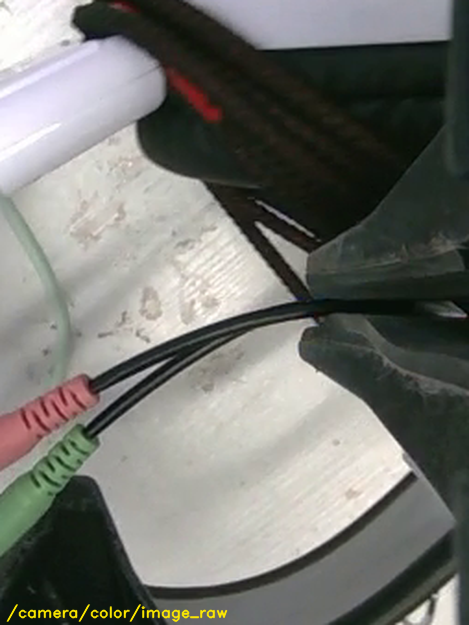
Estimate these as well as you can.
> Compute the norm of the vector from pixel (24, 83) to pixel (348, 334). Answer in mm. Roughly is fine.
69 millimeters.
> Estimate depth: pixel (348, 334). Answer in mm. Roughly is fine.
114 millimeters.
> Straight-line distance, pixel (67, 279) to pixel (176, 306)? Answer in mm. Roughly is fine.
37 millimeters.
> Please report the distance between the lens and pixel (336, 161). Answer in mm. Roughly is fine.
129 millimeters.
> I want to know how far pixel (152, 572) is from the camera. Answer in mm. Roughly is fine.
299 millimeters.
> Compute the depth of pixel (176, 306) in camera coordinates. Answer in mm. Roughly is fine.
271 millimeters.
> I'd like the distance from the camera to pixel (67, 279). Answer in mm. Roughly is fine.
261 millimeters.
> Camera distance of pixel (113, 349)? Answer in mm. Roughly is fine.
271 millimeters.
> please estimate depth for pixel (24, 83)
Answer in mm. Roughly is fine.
134 millimeters.
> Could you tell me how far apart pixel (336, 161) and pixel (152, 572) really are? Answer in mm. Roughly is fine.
214 millimeters.
